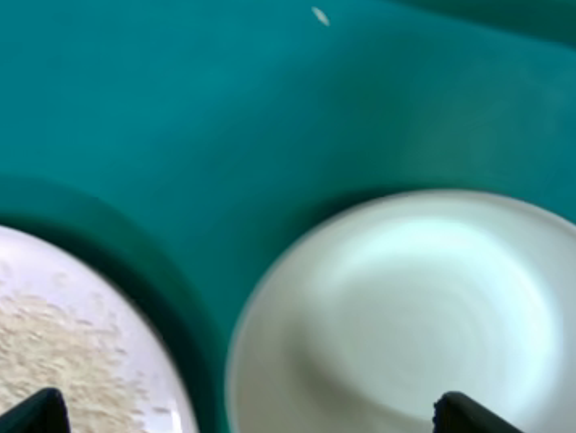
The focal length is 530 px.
Operator: Estimate the distance between the camera and point [4, 395]. Report lengths in mm. Digits only.
Robot: 207
Operator: I want to know how far point [321, 107] is from the camera. Report lengths in mm. Digits only.
Robot: 191
Operator: What's the camera's distance to point [275, 304]? Report lengths in mm. Digits only.
Robot: 161
